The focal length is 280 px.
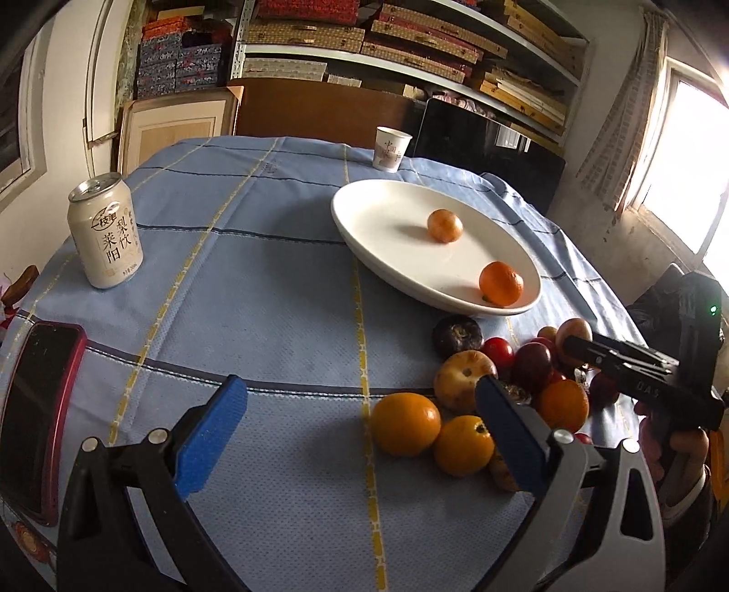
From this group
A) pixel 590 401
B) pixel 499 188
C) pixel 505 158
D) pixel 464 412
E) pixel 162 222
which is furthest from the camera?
pixel 505 158

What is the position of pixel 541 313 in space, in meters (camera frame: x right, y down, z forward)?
(0.225, 0.016, 0.295)

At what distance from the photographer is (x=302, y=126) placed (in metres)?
1.110

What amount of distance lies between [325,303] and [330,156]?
42.4cm

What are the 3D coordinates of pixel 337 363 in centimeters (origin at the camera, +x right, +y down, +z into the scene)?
(-1.6, 4.3, 19.0)

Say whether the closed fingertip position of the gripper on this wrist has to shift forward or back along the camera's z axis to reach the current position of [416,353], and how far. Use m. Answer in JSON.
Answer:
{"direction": "forward", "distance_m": 0.080}

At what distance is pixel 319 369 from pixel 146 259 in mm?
202

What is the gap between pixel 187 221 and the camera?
0.266 m

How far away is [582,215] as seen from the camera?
1.222 metres

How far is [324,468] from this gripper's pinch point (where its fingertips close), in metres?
0.062

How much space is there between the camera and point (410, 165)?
1.921 ft

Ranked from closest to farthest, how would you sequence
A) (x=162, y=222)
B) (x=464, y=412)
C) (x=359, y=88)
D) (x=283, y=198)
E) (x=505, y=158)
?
(x=464, y=412) < (x=162, y=222) < (x=283, y=198) < (x=359, y=88) < (x=505, y=158)

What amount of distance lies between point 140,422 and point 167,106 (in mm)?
1426

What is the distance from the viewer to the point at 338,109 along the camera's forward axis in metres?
1.087

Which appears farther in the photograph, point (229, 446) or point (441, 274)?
point (441, 274)

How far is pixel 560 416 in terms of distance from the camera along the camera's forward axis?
153 mm

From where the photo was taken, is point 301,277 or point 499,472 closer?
point 499,472

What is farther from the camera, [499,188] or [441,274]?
[499,188]

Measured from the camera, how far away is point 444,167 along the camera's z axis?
0.637 m

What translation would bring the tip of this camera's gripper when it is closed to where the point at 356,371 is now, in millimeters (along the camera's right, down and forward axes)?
(-2, 14, 57)

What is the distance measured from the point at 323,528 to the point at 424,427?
7.7 cm

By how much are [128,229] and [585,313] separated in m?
0.551

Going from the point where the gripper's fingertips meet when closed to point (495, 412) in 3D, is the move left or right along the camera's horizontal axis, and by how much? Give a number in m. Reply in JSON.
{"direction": "right", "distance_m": 0.049}

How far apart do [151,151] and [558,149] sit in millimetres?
2304

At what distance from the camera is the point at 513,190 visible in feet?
2.119

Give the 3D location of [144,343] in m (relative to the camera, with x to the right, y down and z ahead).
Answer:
(-0.157, 0.031, 0.157)

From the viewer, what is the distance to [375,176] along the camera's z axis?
48.8 centimetres
